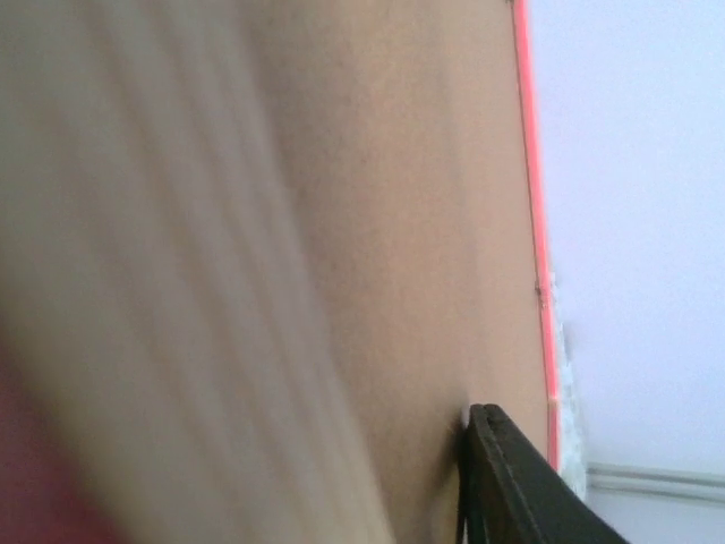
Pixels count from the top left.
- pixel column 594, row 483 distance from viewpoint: 710 mm
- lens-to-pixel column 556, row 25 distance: 474 mm
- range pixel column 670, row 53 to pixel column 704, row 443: 489 mm
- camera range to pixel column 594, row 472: 720 mm
